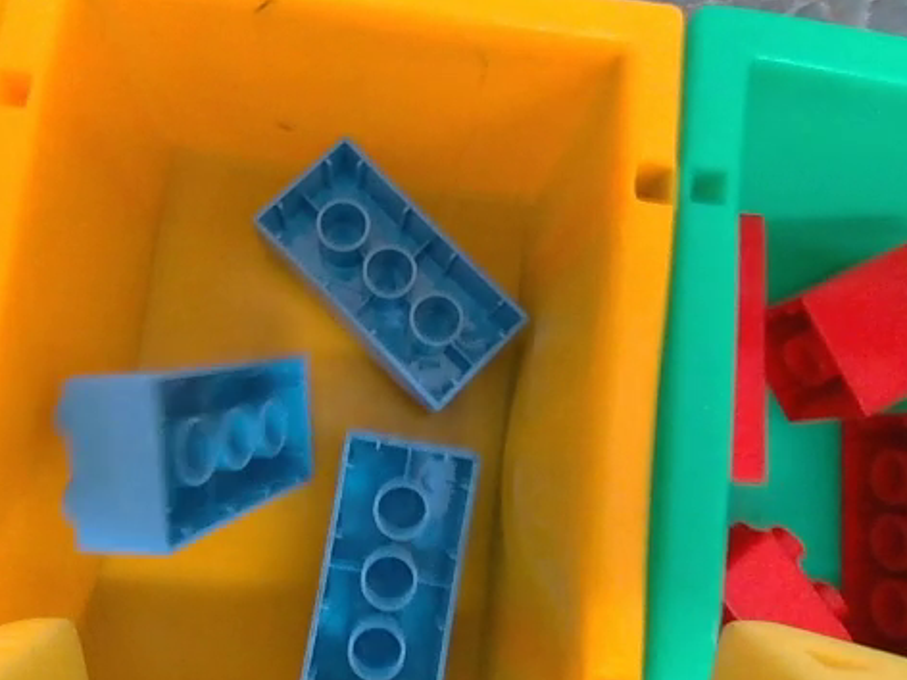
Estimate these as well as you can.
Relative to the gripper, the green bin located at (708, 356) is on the right.
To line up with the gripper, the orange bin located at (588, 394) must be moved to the left in this image.
